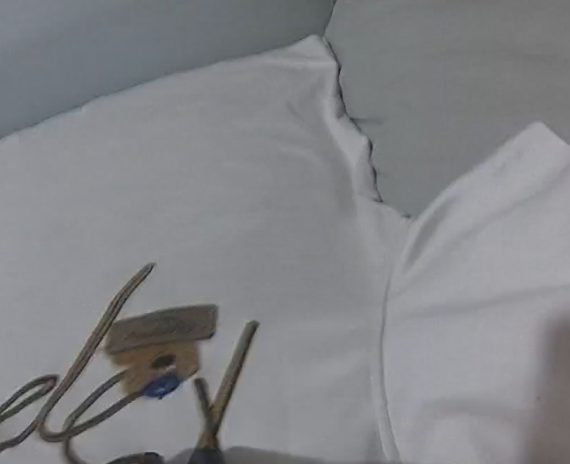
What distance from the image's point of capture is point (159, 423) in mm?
163

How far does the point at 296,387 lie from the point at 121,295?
0.365ft

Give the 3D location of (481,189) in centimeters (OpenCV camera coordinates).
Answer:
(8.3, -2.1, 21.0)

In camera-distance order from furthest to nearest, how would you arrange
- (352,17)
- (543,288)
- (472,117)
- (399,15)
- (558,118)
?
(352,17) → (399,15) → (472,117) → (558,118) → (543,288)

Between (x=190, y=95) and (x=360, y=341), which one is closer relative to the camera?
(x=360, y=341)

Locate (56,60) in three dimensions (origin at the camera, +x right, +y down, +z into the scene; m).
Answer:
(-0.231, -0.194, 0.503)

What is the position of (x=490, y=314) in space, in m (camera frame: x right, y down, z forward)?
(0.072, 0.025, 0.170)

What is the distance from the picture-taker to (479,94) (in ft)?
0.823

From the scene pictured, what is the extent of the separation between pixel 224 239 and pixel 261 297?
60 millimetres

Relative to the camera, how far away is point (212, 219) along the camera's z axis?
28.9 cm

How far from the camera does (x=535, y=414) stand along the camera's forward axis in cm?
13.5

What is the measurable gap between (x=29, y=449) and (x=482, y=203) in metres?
0.202

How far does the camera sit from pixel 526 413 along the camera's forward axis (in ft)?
0.450

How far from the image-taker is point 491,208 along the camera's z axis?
200mm

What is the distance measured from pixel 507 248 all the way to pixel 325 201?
11.7cm

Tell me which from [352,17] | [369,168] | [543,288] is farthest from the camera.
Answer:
[352,17]

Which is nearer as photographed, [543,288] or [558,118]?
[543,288]

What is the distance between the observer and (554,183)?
7.36 inches

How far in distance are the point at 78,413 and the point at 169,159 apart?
222 mm

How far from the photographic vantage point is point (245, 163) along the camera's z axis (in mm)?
334

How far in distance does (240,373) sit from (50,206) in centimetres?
23.9

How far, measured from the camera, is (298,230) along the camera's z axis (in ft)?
0.857
